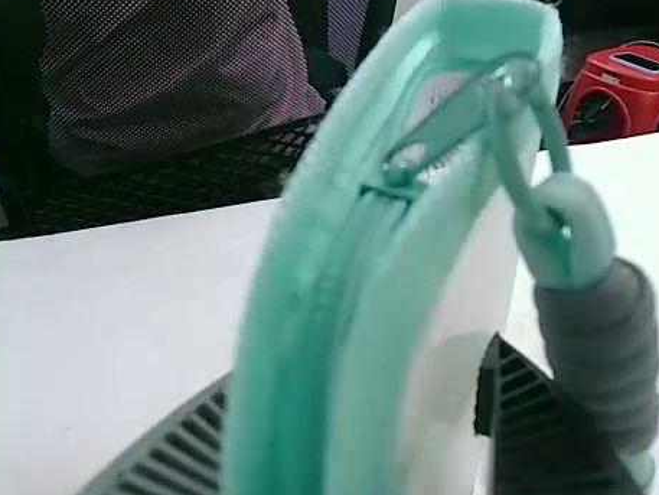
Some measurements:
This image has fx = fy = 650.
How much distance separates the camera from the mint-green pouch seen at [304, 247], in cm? 7.4 centimeters
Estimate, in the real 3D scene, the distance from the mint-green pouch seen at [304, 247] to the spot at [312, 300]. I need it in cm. 0.6 centimeters
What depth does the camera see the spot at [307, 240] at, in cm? 7.5 centimeters
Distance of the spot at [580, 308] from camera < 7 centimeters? no
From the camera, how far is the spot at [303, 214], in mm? 76 millimeters
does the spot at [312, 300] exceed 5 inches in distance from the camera no
